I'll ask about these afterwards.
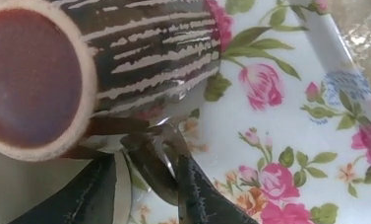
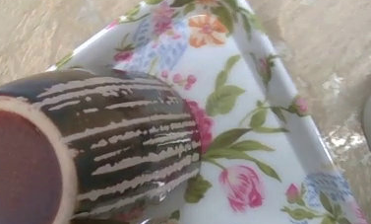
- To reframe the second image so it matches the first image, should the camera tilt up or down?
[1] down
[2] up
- [1]
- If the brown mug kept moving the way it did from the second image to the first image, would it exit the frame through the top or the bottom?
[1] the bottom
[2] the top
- [2]
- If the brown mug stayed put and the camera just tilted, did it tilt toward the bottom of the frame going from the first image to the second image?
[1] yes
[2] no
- [2]
